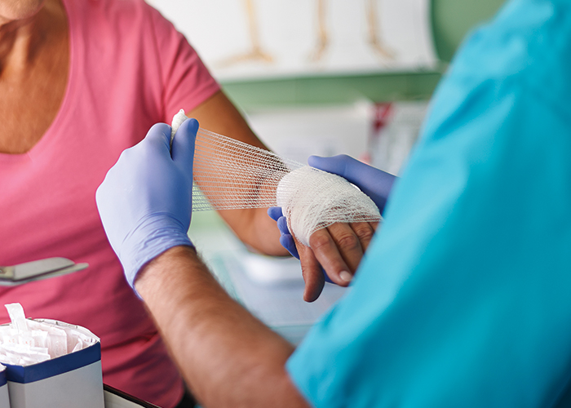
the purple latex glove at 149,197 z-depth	663 millimeters
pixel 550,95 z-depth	486 millimeters
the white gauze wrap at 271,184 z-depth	821 millimeters
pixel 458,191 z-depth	481 millimeters
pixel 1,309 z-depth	792 millimeters
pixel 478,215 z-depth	484 millimeters
